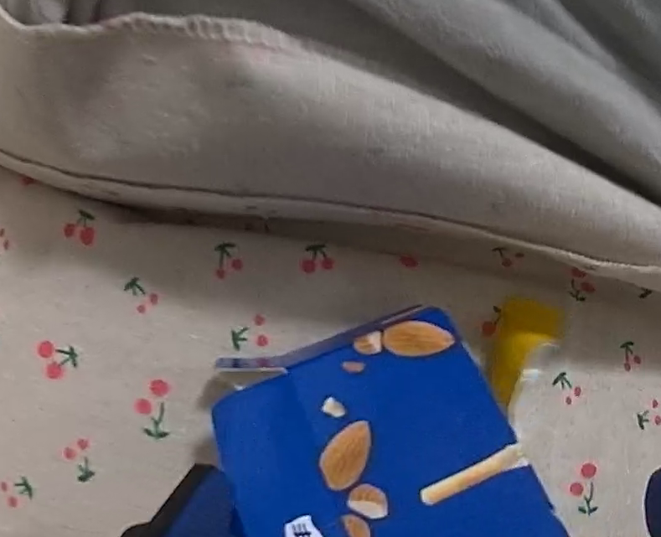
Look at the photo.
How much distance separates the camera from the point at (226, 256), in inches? 6.6 inches.
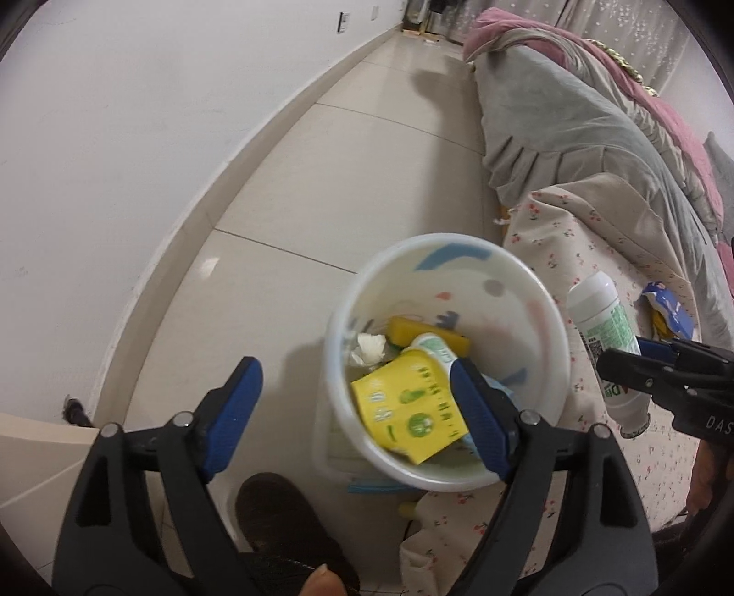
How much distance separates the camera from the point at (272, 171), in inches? 24.4 inches.
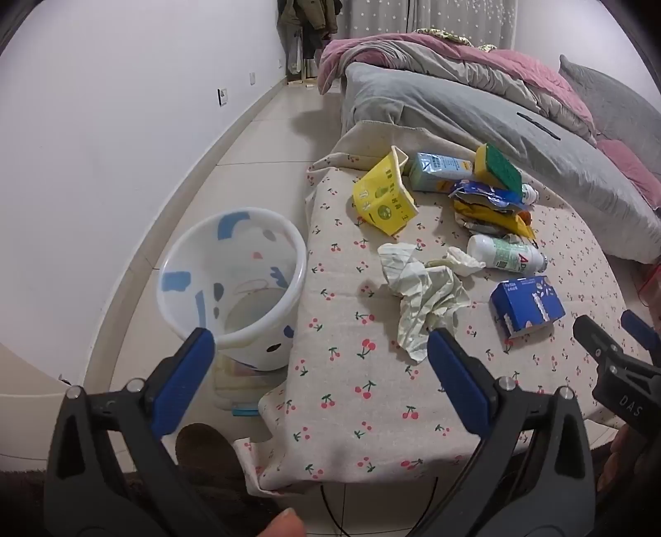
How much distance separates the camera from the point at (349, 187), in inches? 13.3 inches.
